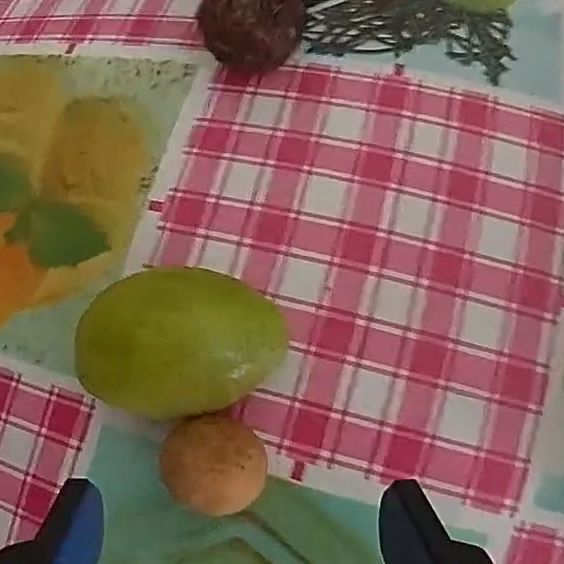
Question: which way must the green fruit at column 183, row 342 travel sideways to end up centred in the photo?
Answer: right

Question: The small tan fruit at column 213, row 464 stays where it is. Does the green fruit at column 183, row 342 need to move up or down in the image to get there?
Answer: down

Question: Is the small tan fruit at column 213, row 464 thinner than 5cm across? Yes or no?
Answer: yes

